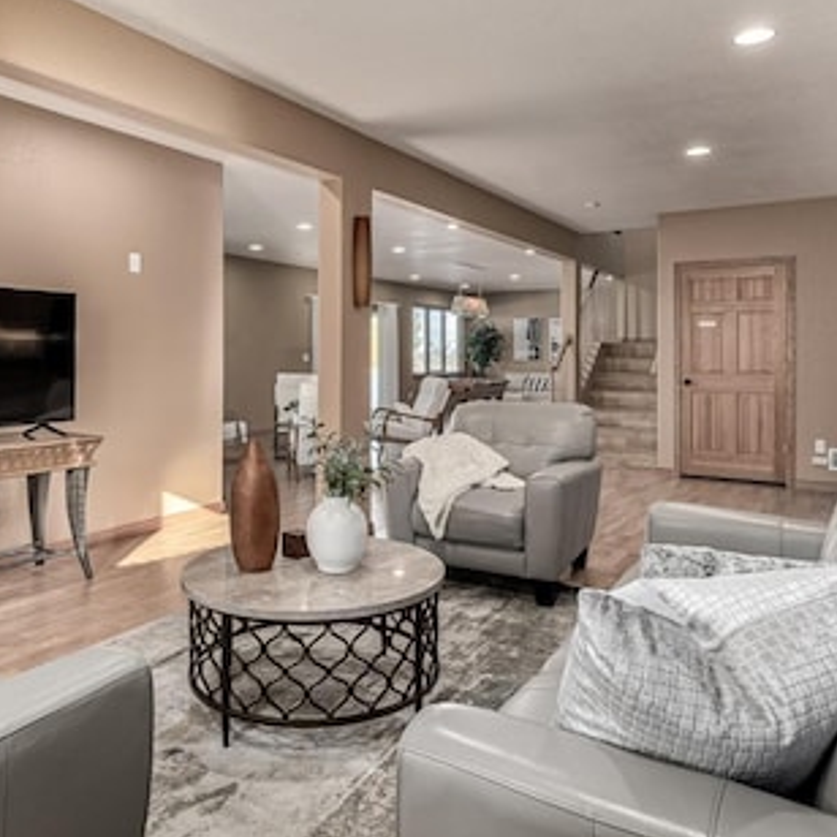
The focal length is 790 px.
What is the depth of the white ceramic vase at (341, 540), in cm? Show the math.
Edge pixels: (336, 496), (336, 575)
True size ≈ 25.6 cm
Size in pixels = 575 - 496 = 79 px
Depth = focal length * true size / size in pixels = 790 * 25.6 / 79 = 256.0 cm
